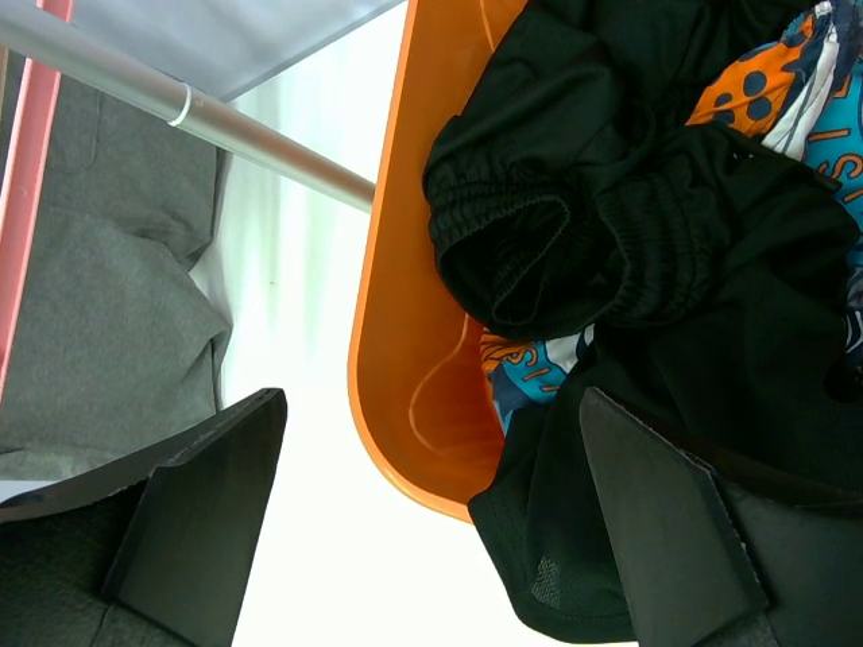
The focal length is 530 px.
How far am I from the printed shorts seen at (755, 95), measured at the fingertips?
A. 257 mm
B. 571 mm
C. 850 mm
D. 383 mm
A. 257 mm
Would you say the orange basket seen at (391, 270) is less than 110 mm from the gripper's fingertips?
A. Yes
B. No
B. No
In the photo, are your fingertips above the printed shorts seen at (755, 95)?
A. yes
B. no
B. no
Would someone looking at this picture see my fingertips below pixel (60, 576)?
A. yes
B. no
B. no
